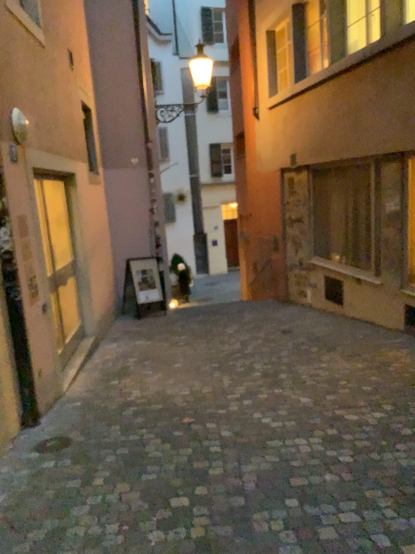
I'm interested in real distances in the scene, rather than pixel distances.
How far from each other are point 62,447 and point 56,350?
59.0 inches

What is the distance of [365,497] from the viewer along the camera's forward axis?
7.72 feet

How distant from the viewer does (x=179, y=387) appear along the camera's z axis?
436 centimetres

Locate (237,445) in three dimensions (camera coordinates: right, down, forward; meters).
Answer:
(0.20, 1.15, 3.04)

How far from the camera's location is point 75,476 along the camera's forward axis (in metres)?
2.75

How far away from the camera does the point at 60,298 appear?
4.86 metres

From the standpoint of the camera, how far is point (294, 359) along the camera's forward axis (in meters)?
4.99

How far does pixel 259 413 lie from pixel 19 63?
3.54 m

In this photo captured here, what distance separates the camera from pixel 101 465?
2875 mm

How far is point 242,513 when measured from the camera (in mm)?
2279

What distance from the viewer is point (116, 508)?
7.82ft

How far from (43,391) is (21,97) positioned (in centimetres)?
258

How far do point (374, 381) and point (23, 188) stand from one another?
3.43 metres

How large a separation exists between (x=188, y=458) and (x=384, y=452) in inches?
47.5

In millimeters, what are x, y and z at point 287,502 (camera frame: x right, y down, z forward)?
(411, 1174, 2352)

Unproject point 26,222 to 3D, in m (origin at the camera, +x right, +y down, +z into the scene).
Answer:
(-1.51, -0.40, 3.87)

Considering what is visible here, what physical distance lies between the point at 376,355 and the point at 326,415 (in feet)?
5.24

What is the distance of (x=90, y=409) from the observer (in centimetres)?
392
